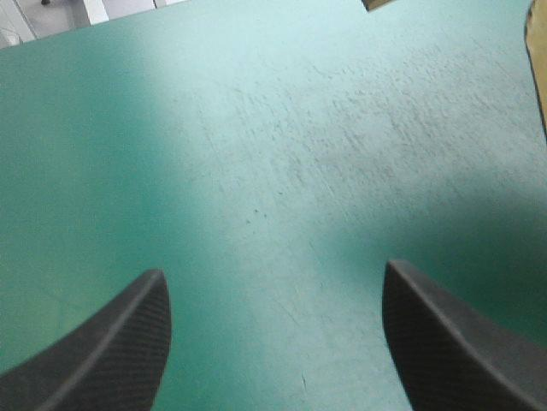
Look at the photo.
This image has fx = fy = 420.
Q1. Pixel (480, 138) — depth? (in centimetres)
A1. It's roughly 41.7 cm from the lens.

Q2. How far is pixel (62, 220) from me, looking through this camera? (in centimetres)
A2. Maybe 40.9 cm.

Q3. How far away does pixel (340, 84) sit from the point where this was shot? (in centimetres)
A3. I'd say 49.7 cm.

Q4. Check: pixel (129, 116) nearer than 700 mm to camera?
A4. yes

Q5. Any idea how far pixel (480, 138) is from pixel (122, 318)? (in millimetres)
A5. About 411 mm, straight-line.

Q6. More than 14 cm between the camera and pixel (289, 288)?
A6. yes

